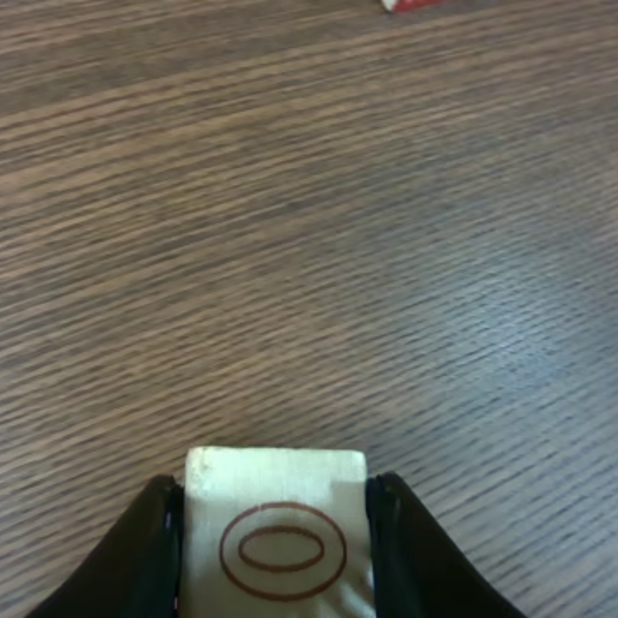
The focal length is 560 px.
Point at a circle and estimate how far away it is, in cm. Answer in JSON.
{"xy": [265, 531], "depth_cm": 8.7}
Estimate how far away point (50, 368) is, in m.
0.112
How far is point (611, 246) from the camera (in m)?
0.150
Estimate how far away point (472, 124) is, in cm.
14.5
